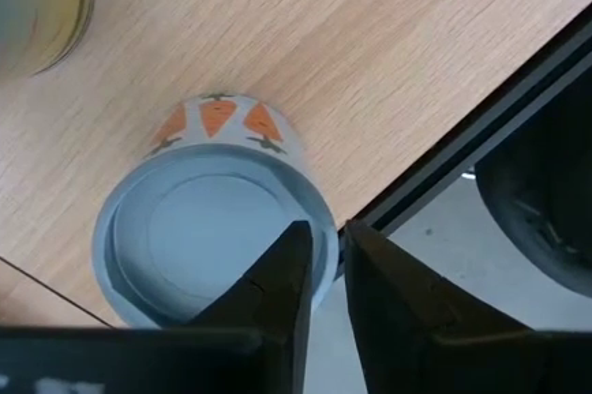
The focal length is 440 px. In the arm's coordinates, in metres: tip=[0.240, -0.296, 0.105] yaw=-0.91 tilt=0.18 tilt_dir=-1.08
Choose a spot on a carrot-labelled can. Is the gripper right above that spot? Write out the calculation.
Carrot-labelled can: pixel (212, 226)
Spot straight below the gripper: (314, 217)
Error right in the picture ≈ -0.028 m
Error up in the picture ≈ -0.005 m
Picture right, in the arm's axes = (cos(yaw), sin(yaw)) = (cos(-0.91), sin(-0.91)) = (0.614, -0.790)
Picture up, in the arm's axes = (-sin(yaw), cos(yaw)) = (0.790, 0.614)
Move = error right · picture right + error up · picture up = -0.028 · (0.614, -0.790) + (-0.005) · (0.790, 0.614) = (-0.021, 0.019) m
New position = tip + move = (0.240, -0.296) + (-0.021, 0.019) = (0.219, -0.277) m
Length of the move = √((-0.021)² + 0.019²) = 0.028 m
Lined up (within 0.02 m)? 0.028 ≥ 0.02, so no
